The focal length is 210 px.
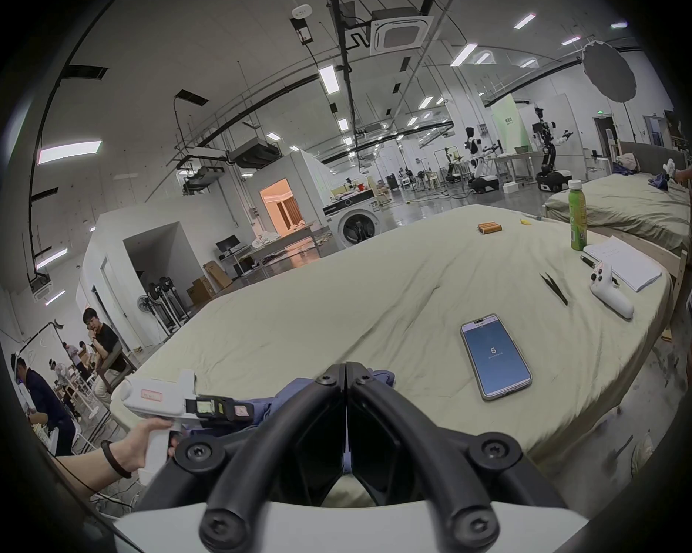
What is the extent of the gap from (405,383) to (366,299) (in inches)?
12.33

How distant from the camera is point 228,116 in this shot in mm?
4868

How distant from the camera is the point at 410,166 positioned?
741.0 centimetres

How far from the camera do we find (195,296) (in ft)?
16.811

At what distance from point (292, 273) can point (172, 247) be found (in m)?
6.097

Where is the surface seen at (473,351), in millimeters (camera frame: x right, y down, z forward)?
(197, 117, 274)

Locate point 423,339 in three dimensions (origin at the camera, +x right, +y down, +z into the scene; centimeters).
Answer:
(14.3, 11.6, 35.9)

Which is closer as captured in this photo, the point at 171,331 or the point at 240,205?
the point at 171,331

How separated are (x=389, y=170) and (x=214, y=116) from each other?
22.171 feet

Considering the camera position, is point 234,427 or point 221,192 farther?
point 221,192

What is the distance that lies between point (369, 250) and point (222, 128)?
5.269m

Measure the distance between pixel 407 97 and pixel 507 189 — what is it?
6.755m

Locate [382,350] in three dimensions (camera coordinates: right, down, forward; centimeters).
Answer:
(6.9, 14.1, 37.9)

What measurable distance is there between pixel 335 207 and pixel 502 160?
439.5 centimetres

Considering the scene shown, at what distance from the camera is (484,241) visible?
59.8cm

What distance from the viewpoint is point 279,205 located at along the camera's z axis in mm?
7377

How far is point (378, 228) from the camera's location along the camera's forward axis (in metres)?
2.271

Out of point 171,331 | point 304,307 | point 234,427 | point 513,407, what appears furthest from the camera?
point 171,331

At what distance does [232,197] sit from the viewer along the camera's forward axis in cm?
624.0

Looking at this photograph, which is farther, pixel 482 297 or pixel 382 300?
pixel 382 300

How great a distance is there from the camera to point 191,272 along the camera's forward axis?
507.9 centimetres

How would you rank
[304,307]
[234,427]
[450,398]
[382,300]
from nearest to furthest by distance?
[450,398] → [234,427] → [382,300] → [304,307]

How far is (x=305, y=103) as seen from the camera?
6.359 metres
